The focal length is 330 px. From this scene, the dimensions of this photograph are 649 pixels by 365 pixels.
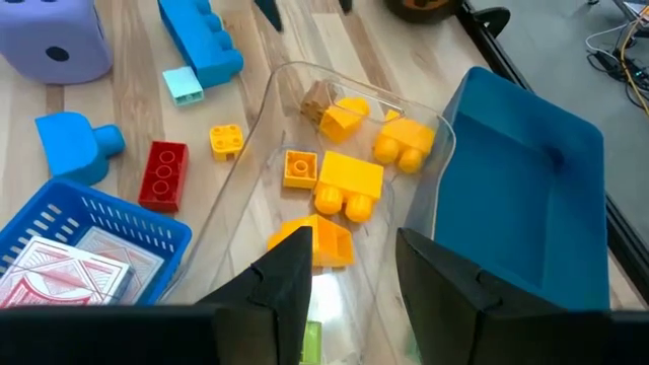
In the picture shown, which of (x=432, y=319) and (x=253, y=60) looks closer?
(x=432, y=319)

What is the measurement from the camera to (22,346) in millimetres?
36

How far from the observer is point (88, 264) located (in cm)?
22.1

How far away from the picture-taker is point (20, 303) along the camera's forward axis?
203mm

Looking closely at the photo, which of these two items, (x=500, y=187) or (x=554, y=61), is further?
(x=554, y=61)

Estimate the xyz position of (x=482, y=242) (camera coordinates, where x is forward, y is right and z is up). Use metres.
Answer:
(0.376, 0.180, -0.065)

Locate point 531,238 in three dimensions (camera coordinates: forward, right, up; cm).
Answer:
(39.4, 24.9, -6.4)

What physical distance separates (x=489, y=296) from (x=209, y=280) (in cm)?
27.1

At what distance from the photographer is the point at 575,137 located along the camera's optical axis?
0.43 meters

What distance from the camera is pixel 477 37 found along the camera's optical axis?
559mm

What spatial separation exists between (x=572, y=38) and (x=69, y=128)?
134.18 inches

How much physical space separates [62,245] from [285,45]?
0.35 m

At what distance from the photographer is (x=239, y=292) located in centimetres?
6.3

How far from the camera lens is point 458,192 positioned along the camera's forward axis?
0.40 meters

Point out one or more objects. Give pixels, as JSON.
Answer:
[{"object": "clear shallow dish", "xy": [266, 106]}]

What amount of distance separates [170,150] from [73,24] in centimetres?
14.0

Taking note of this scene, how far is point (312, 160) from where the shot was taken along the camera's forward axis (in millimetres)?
344

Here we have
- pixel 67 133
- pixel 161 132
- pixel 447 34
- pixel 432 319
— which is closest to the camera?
pixel 432 319
